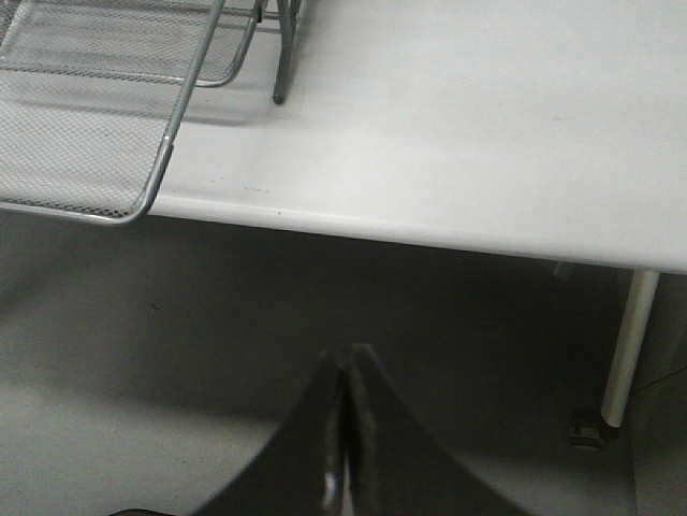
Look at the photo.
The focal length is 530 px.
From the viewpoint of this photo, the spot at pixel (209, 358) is 44 inches away.
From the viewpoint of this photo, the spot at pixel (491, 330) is 43 inches away.
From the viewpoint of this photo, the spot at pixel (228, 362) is 44 inches away.
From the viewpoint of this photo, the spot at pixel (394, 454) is 3 inches away.
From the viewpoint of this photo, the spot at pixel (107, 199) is 17 inches away.
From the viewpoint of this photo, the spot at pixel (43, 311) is 47 inches away.
